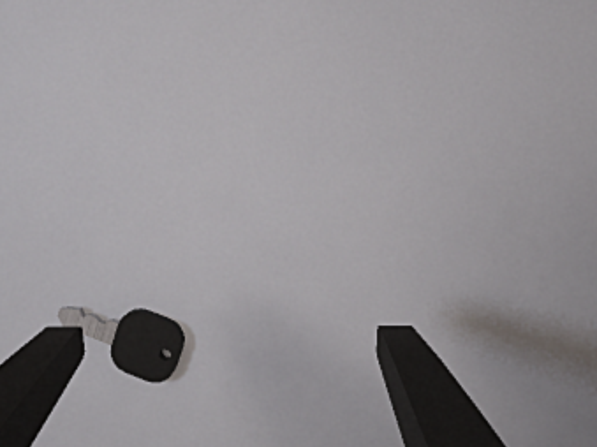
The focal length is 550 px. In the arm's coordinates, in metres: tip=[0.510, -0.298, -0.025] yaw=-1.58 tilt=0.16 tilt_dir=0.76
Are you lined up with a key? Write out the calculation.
Key: at (132, 340)
Going straight down, the gripper lands at: (271, 257)
Offset right in the picture ≈ -0.048 m
Offset up in the picture ≈ -0.029 m
Picture right, in the arm's axes = (cos(yaw), sin(yaw)) = (cos(-1.58), sin(-1.58)) = (-0.009, -1.000)
Picture up, in the arm's axes = (-sin(yaw), cos(yaw)) = (1.000, -0.009)
Move = offset right × picture right + offset up × picture up = -0.048 × (-0.009, -1.000) + (-0.029) × (1.000, -0.009) = (-0.029, 0.048) m
Goal = tip + move = (0.510, -0.298) + (-0.029, 0.048) = (0.481, -0.250) m
Length of the move = √((-0.029)² + 0.048²) = 0.056 m
Lined up (within 0.02 m)? 0.056 ≥ 0.02, so no
